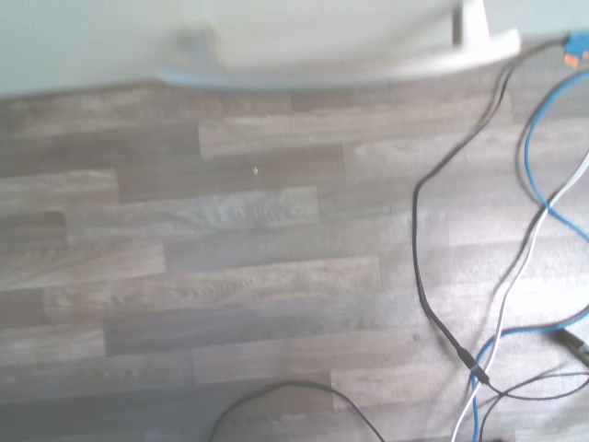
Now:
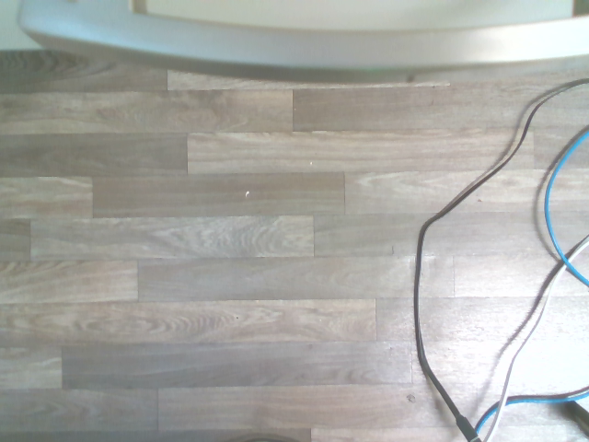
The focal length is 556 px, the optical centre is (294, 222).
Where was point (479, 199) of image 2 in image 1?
[465, 157]
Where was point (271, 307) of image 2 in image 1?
[286, 269]
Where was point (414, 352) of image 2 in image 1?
[416, 297]
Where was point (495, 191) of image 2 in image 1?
[479, 149]
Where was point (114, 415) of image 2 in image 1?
[156, 376]
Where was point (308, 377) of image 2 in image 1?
[324, 328]
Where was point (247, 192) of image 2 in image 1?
[255, 170]
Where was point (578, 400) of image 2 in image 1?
[567, 326]
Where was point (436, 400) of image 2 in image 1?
[439, 337]
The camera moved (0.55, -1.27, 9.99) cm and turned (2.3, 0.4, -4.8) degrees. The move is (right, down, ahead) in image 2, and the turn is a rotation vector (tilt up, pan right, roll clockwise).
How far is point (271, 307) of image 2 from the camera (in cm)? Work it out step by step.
In image 1: (286, 269)
Lens distortion: small
With the camera's turn undone = (286, 269) rotated by (-2.3, -0.4, 4.8) degrees = (277, 291)
Disparity in y = 291 - 307 = -16 px
Pixels from centre = 291 - 222 = 69 px
Depth = (focal length · move down - pixels from centre · move ahead) / disparity = (556 · (-1.27) - 69 · 9.99) / (-16) = (-706.12 - 689.31) / (-16) = -1395.43 / (-16) = 87.2 cm
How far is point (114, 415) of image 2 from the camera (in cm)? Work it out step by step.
In image 1: (156, 376)
Lens distortion: small
With the camera's turn undone = (156, 376) rotated by (-2.3, -0.4, 4.8) degrees = (137, 388)
Disparity in y = 388 - 415 = -27 px
Pixels from centre = 388 - 222 = 166 px
Depth = (focal length · move down - pixels from centre · move ahead) / disparity = (556 · (-1.27) - 166 · 9.99) / (-27) = (-706.12 - 1658.34) / (-27) = -2364.46 / (-27) = 87.6 cm
